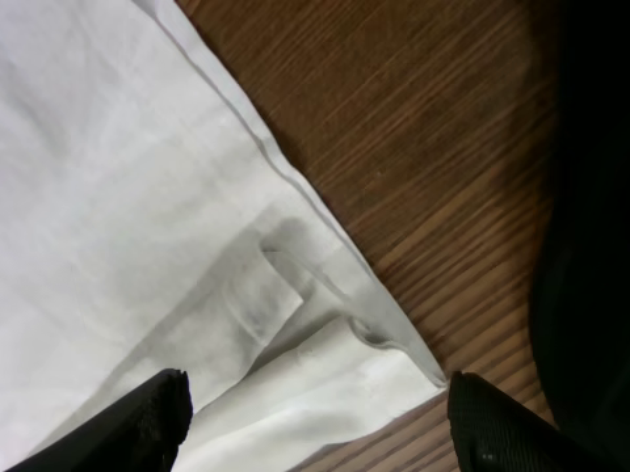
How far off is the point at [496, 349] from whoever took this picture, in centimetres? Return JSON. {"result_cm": 17.6}
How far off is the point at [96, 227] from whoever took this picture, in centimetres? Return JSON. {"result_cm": 19.3}
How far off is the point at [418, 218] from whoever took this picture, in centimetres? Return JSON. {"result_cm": 16.8}
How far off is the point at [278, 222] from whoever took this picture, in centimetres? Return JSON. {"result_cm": 17.7}
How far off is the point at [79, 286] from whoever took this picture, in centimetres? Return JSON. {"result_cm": 20.2}
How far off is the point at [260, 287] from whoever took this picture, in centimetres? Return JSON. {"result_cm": 18.5}
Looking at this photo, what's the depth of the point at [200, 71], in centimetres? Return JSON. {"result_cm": 16.6}
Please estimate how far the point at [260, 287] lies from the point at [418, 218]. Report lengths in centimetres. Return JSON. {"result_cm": 7.3}
